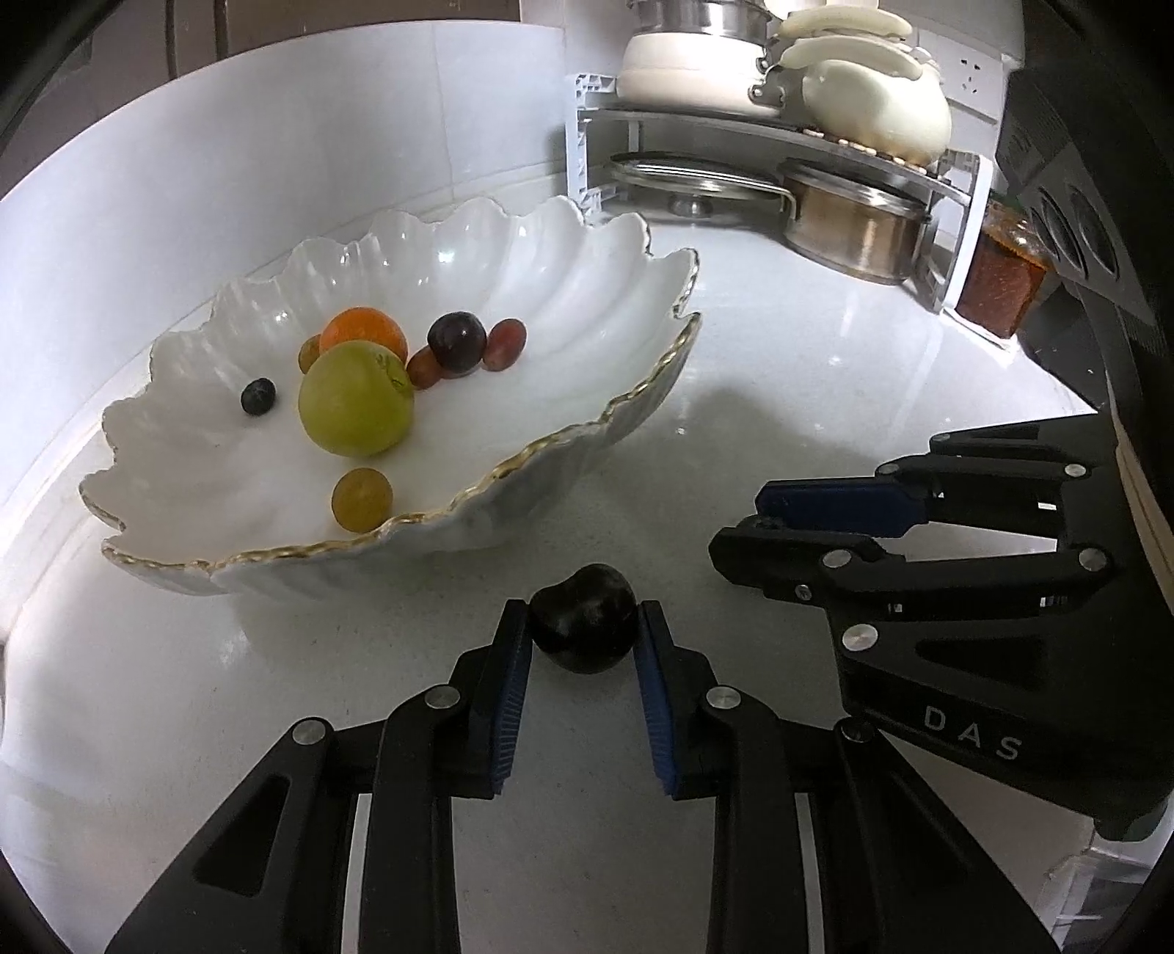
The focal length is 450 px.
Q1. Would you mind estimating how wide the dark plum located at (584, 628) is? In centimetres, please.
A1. About 2.8 centimetres

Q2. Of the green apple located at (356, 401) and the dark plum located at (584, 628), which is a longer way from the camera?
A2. The green apple

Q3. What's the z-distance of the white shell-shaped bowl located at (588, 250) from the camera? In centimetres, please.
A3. About 22.0 centimetres

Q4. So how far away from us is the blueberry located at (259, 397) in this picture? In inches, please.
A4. About 7.9 inches

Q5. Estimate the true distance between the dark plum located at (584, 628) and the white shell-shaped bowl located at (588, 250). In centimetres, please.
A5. About 20.2 centimetres

